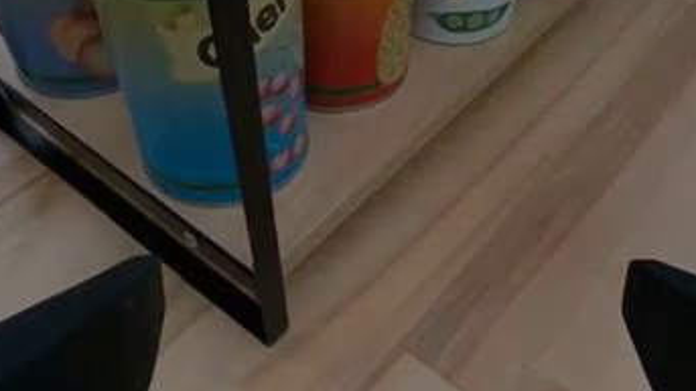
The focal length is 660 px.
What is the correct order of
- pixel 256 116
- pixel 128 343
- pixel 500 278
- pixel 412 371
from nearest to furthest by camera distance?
pixel 128 343 → pixel 256 116 → pixel 412 371 → pixel 500 278

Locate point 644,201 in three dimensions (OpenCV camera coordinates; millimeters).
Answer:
(139, 3, 308)

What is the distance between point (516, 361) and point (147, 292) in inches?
7.45

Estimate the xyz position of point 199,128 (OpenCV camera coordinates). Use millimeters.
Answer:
(-48, -22, 211)

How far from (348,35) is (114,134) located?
0.336 feet

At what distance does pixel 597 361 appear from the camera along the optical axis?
256 millimetres

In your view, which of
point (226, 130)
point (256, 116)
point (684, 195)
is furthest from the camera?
point (684, 195)

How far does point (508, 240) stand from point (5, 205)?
231 millimetres

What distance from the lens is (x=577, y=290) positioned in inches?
10.89

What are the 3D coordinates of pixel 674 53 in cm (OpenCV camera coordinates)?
(19.1, -8.3, 38.0)

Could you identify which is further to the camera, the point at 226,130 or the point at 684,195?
the point at 684,195

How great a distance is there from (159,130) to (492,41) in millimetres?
172

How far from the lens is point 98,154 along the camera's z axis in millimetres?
262

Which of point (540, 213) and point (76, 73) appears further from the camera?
point (540, 213)

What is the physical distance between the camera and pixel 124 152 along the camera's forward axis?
0.847 ft

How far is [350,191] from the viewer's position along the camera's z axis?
9.89 inches

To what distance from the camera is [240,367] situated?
0.830ft

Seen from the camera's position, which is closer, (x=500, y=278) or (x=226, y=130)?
(x=226, y=130)

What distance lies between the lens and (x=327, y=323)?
26.5 cm

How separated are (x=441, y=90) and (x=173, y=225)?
0.129m

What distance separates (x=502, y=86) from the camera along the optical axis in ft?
1.179

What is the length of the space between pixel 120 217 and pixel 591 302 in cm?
20.8

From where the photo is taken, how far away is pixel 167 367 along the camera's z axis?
25.3 cm
